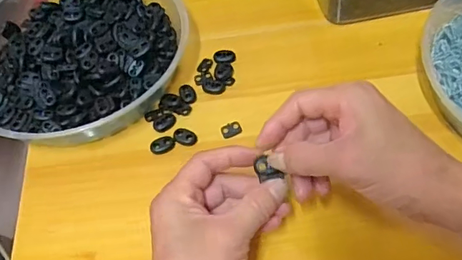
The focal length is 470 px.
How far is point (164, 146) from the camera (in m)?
0.420
